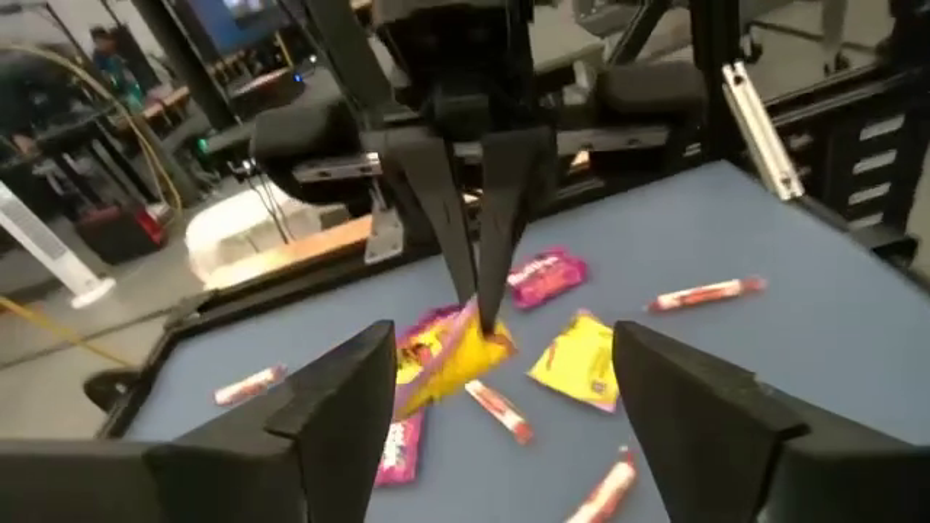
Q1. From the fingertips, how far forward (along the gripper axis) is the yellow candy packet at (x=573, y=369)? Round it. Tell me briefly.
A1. 21cm more.

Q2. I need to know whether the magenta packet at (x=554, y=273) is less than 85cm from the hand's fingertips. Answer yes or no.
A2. Yes

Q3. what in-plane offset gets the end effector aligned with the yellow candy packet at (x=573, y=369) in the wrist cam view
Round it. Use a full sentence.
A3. Move 7cm to the right and 14cm down to align with the yellow candy packet at (x=573, y=369).

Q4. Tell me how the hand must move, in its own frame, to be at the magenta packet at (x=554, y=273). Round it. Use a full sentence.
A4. The gripper should go 7cm to the right, 11cm down and 34cm forward.

